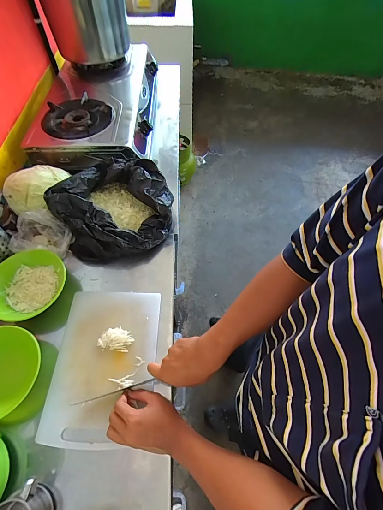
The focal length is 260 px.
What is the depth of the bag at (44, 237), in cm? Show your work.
Edges: (10, 241), (72, 241)
Actual span ~ 15.3 cm
Span in pixels = 72 - 10 = 62 px
Distance from the camera = focal length * actual span / span in pixels = 260 * 15.3 / 62 = 64.2 cm
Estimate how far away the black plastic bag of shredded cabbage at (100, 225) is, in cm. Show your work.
Edges: (69, 247), (173, 197)
Actual span ~ 30.4 cm
Span in pixels = sqrt((173 - 69)**2 + (247 - 197)**2) = 115 px
Distance from the camera = focal length * actual span / span in pixels = 260 * 30.4 / 115 = 68.7 cm
